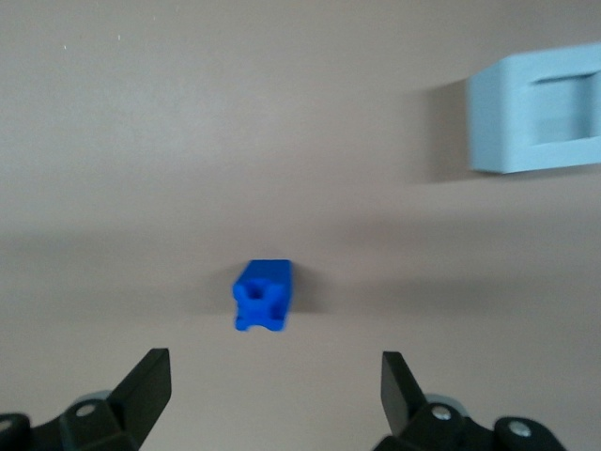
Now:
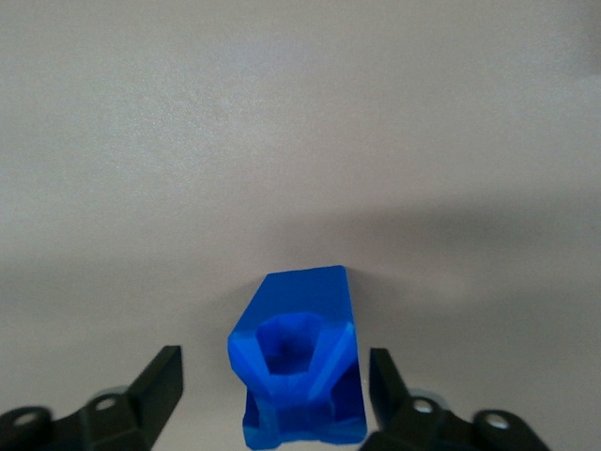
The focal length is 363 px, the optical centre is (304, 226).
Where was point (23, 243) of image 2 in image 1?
[123, 230]
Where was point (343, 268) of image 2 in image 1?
[289, 261]
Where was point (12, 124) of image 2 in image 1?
[125, 168]
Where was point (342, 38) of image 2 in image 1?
[299, 148]
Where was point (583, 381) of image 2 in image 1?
[403, 328]
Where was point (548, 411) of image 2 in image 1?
[385, 341]
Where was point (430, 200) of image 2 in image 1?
[335, 231]
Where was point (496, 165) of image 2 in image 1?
[369, 218]
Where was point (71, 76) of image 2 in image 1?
[160, 148]
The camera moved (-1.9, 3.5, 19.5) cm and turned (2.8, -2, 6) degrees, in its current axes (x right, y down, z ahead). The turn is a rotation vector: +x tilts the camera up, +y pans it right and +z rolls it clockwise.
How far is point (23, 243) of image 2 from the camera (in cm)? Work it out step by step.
In image 1: (123, 230)
Lens distortion: small
Corrected for the turn = (123, 230) rotated by (-2.8, 2, -6) degrees = (140, 266)
Disparity in x = 140 − 23 = 117 px
Pixels from centre = 140 − 304 = -164 px
Depth = (focal length × move right − pixels from centre × move ahead) / disparity = (363 × (-1.9) − (-164) × 19.5) / 117 = (-689.7 − (-3198)) / 117 = 2508.3 / 117 = 21.4 cm
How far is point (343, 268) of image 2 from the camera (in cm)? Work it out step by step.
In image 1: (289, 261)
Lens distortion: small
Corrected for the turn = (289, 261) rotated by (-2.8, 2, -6) degrees = (306, 280)
Disparity in x = 306 − 343 = -37 px
Pixels from centre = 306 − 304 = 2 px
Depth = (focal length × move right − pixels from centre × move ahead) / disparity = (363 × (-1.9) − 2 × 19.5) / (-37) = (-689.7 − 39) / (-37) = -728.7 / (-37) = 19.7 cm
